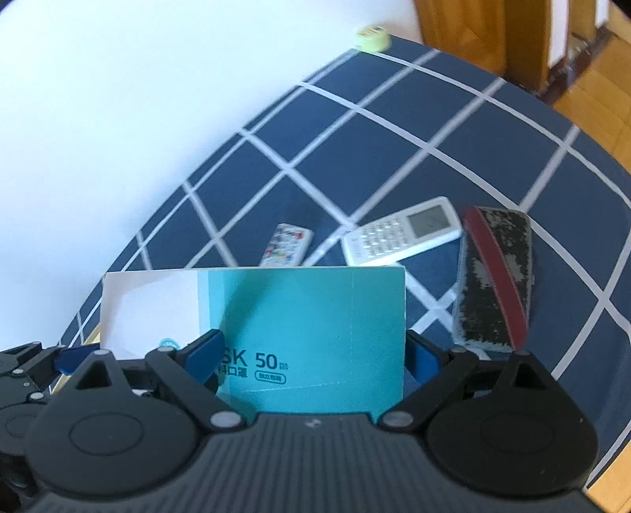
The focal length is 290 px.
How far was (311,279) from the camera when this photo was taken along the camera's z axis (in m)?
0.125

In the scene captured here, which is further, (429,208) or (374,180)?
(374,180)

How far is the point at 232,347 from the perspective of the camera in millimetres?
130

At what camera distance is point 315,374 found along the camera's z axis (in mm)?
119

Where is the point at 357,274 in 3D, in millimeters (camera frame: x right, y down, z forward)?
(19, 3, 122)

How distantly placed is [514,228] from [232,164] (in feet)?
1.512

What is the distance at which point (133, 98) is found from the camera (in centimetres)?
38.5

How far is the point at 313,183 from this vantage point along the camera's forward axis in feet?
1.368

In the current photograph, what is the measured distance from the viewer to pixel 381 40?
0.459 metres

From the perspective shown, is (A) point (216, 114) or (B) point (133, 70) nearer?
(B) point (133, 70)

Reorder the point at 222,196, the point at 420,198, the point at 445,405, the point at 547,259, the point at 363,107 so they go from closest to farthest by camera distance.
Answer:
the point at 445,405, the point at 547,259, the point at 420,198, the point at 363,107, the point at 222,196

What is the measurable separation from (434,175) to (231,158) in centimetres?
36.2

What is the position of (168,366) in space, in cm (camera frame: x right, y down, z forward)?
(-4.2, 2.9, 7.7)

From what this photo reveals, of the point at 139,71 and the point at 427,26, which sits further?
the point at 427,26

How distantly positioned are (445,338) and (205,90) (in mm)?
546

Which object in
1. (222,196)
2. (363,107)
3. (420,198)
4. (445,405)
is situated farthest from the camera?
(222,196)

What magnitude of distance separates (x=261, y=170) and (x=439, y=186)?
28.3 centimetres

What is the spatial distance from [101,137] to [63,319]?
20.63 inches

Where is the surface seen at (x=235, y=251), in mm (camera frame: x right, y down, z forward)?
(-113, -23, 434)

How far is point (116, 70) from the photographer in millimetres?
328

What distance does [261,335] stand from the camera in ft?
0.416

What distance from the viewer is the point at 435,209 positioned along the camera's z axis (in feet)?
1.013
